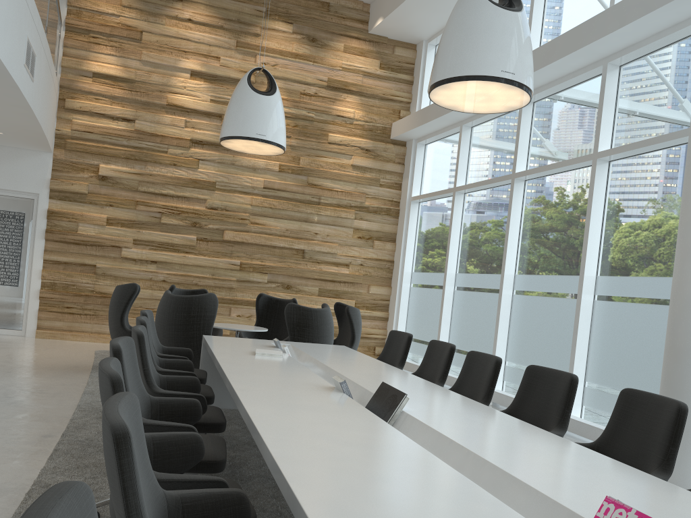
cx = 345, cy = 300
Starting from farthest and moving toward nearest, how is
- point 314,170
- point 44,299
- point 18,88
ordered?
1. point 314,170
2. point 44,299
3. point 18,88

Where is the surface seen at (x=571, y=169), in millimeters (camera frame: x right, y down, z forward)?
(2817, -1628, 7445)

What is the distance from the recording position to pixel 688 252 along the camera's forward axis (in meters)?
4.61

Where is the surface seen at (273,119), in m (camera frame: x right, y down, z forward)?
(-0.92, -2.32, 7.64)

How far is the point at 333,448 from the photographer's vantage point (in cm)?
228

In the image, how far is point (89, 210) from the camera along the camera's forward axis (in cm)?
1013

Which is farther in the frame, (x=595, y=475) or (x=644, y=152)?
(x=644, y=152)

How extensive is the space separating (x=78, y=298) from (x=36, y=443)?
20.6 ft

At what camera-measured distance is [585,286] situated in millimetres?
6848

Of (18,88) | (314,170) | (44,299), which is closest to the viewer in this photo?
(18,88)

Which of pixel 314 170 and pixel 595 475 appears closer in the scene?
pixel 595 475

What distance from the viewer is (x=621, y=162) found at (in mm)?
6679

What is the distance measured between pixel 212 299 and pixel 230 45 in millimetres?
6034

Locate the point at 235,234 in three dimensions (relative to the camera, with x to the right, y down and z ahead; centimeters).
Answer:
(-197, -118, 1071)

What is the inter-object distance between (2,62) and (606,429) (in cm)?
588

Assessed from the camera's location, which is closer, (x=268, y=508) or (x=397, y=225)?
(x=268, y=508)

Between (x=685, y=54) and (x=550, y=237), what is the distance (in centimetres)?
251

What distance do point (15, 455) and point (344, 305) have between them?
518 cm

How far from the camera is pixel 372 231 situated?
11.4 meters

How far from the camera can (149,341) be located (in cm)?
441

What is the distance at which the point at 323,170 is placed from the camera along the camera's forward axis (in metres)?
11.1

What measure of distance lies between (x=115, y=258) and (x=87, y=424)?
5867 mm

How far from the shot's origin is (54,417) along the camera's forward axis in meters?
5.11
